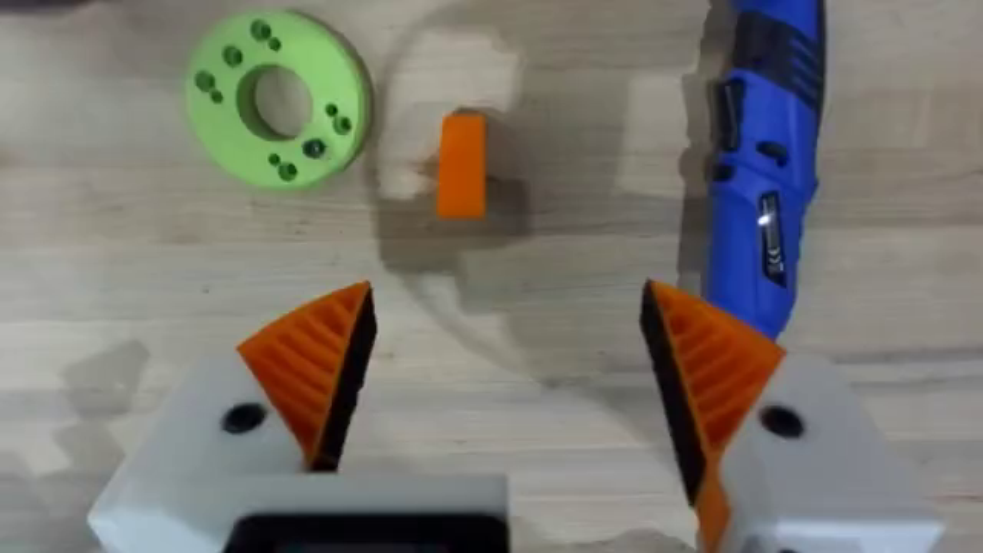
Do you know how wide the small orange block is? approximately 2.0cm
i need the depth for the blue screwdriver approximately 27.7cm
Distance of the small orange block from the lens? approximately 24.0cm
